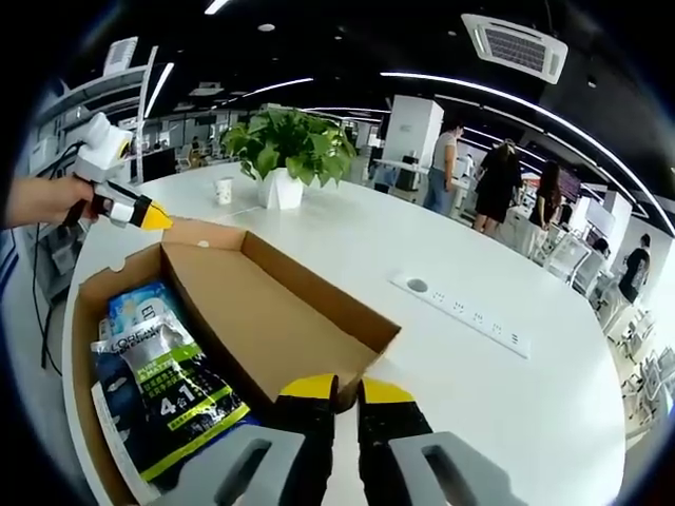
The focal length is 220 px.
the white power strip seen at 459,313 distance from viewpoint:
13.6 in
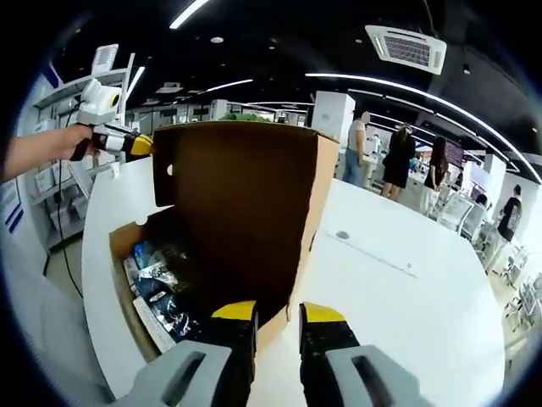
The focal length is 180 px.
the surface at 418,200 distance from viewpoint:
83.1 in
